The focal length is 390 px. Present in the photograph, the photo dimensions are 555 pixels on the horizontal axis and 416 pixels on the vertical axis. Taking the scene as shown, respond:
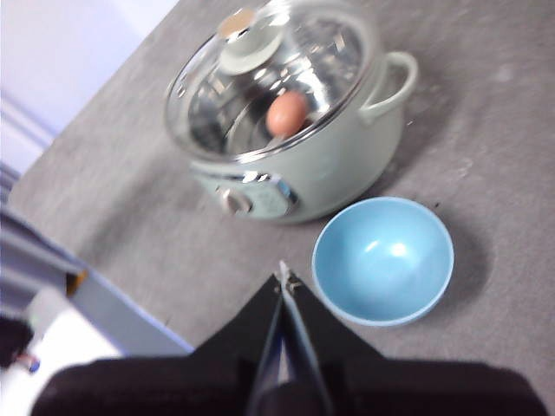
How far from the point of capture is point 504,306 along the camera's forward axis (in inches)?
12.97

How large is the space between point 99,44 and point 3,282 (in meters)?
0.89

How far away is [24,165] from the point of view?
4.413ft

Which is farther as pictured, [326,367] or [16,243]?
[16,243]

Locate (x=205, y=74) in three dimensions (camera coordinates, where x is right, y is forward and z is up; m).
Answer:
(-0.093, 0.458, 0.154)

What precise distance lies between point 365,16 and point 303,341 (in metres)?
0.36

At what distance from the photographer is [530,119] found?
40.7 centimetres

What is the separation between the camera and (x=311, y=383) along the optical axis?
0.265 feet

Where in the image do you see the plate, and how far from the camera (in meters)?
[381, 258], 0.380 meters

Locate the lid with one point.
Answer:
(259, 70)

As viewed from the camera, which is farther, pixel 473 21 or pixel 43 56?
pixel 43 56

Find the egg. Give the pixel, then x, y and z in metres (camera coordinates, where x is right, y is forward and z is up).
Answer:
(288, 114), at (0.004, 0.439, 0.103)

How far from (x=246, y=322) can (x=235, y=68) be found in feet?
1.07

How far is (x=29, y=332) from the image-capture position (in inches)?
21.09

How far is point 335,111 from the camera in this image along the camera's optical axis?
1.088 ft

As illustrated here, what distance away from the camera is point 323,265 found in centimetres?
36.6

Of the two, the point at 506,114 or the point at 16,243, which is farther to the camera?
the point at 16,243

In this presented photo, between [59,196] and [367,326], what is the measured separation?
22.90 inches

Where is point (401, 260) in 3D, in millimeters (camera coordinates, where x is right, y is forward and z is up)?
(111, 372, -51)

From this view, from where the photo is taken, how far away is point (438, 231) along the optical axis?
1.092 ft
